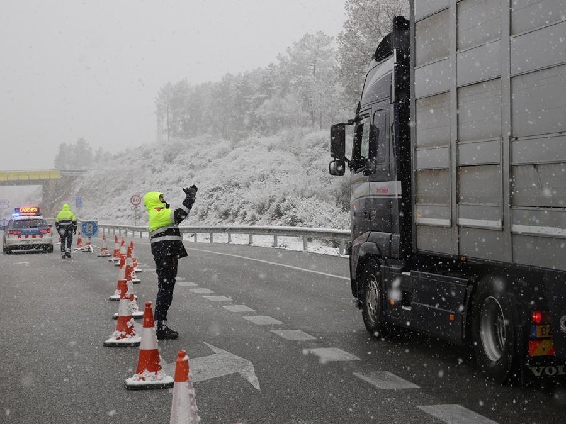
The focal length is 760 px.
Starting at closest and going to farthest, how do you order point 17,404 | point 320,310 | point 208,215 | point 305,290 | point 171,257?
point 17,404
point 171,257
point 320,310
point 305,290
point 208,215

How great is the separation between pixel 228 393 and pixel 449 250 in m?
2.39

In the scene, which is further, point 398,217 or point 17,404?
point 398,217

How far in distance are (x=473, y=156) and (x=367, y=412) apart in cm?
238

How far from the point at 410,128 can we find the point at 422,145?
0.40 m

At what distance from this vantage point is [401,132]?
8.13 metres

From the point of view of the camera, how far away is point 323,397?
6.30 m

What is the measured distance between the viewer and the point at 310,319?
35.2 ft

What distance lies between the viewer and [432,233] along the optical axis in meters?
7.30

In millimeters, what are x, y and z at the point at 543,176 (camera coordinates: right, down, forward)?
(1913, -262, 5534)

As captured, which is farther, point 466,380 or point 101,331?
point 101,331

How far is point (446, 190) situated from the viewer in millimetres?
7062

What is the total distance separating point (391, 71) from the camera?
27.2 feet

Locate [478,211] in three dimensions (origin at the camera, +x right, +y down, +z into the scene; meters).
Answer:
(1.67, 0.00, 6.46)

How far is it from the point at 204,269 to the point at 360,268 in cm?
1043

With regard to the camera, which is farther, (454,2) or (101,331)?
(101,331)

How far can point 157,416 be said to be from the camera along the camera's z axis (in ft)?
19.2

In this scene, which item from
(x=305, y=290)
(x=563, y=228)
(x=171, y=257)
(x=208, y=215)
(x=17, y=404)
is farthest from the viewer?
(x=208, y=215)

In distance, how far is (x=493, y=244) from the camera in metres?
6.22

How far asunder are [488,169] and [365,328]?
4.04 metres

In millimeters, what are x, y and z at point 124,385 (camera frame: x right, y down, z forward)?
(-1424, 1564, 6871)

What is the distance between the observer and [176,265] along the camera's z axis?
976cm

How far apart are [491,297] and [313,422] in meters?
2.05
